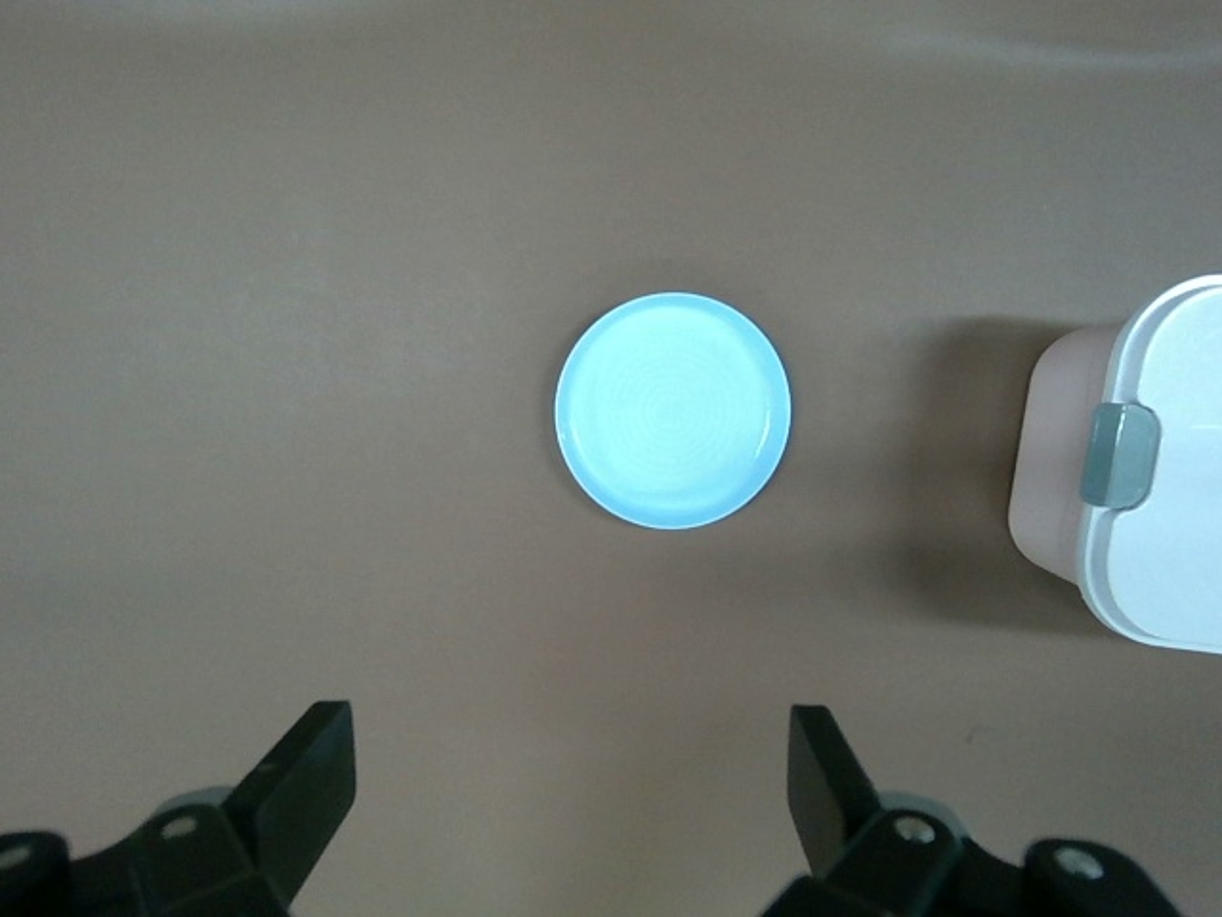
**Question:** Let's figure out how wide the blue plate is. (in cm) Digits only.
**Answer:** 18.8

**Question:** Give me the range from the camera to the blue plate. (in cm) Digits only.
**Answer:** 59.5

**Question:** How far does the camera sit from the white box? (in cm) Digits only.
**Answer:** 45.7

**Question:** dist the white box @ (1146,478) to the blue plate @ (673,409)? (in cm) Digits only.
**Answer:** 32.1

